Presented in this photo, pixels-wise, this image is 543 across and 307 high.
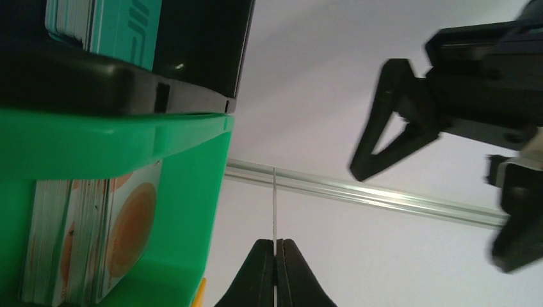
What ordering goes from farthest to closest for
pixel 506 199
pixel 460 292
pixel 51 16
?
pixel 460 292 > pixel 506 199 > pixel 51 16

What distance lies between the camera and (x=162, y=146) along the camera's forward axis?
0.210ft

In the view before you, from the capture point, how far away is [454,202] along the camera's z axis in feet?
1.752

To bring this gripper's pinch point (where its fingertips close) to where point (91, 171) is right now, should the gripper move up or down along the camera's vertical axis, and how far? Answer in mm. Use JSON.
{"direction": "up", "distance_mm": 31}

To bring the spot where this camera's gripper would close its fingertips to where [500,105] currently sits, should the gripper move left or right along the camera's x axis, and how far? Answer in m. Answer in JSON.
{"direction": "right", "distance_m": 0.131}

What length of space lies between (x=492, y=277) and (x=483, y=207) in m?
0.128

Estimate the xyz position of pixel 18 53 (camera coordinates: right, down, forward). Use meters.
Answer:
(-0.038, -0.015, 0.040)

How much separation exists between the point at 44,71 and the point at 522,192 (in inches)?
9.48

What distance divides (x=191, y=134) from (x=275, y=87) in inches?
12.41

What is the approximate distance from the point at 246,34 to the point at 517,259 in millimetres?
169

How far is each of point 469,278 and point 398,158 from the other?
44.4cm

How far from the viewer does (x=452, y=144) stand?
42.1cm

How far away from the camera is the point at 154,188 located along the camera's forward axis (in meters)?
0.174

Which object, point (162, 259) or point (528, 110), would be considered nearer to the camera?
point (528, 110)

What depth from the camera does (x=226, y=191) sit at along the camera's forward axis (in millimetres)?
518

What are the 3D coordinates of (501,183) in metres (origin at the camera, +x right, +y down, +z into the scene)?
(0.158, 0.019, 0.188)

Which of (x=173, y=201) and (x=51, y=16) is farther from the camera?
(x=173, y=201)

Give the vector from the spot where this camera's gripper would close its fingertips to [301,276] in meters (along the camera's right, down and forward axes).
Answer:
(0.005, -0.005, -0.030)

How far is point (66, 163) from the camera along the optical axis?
4.5 centimetres

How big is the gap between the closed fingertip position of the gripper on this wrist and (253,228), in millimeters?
398

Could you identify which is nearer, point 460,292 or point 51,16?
point 51,16

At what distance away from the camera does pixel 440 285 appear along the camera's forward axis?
0.460 metres

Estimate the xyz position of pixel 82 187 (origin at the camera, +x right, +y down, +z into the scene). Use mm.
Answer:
(-85, 14, 122)

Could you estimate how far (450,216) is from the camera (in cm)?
54.0

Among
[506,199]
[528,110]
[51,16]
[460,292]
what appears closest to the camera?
[51,16]

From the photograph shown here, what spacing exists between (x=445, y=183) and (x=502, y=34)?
42.1 cm

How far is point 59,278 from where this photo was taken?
126mm
